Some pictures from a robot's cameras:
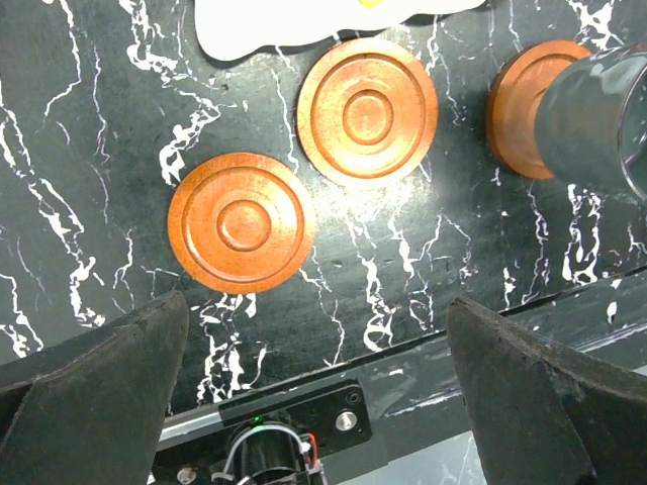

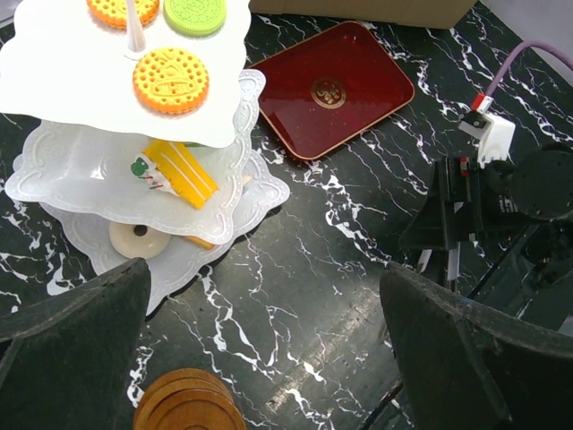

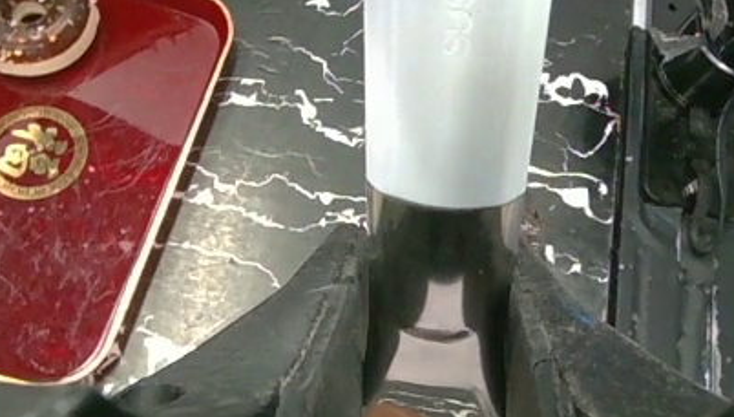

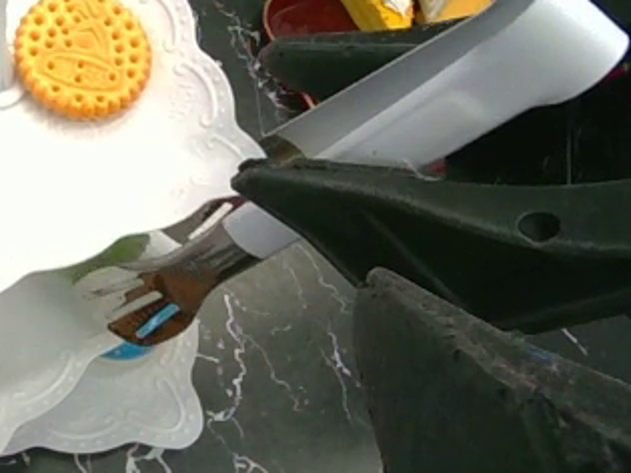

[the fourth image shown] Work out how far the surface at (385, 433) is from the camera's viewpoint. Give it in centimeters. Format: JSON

{"answer_cm": 14.0}

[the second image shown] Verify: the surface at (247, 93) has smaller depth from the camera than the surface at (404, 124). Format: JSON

{"answer": true}

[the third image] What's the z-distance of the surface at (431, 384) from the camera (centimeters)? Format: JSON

{"answer_cm": 12.6}

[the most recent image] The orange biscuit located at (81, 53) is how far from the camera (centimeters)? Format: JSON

{"answer_cm": 28.5}

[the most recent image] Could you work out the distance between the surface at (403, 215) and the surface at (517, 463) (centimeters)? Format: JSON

{"answer_cm": 14.8}

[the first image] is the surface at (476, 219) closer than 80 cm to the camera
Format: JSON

{"answer": true}

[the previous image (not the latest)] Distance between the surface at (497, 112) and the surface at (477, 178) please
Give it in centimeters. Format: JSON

{"answer_cm": 1.0}

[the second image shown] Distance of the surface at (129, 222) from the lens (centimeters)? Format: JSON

{"answer_cm": 32.8}

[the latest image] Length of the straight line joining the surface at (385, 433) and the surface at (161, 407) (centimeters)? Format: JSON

{"answer_cm": 38.8}

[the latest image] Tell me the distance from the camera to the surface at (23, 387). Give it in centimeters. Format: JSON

{"answer_cm": 37.0}

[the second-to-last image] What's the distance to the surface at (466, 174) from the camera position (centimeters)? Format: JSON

{"answer_cm": 10.6}

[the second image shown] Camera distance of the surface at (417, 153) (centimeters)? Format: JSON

{"answer_cm": 59.7}

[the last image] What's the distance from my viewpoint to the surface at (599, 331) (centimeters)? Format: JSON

{"answer_cm": 63.7}

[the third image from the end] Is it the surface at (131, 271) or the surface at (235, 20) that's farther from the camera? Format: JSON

{"answer": "surface at (235, 20)"}

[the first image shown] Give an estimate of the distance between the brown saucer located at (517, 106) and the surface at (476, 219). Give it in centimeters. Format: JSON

{"answer_cm": 9.8}

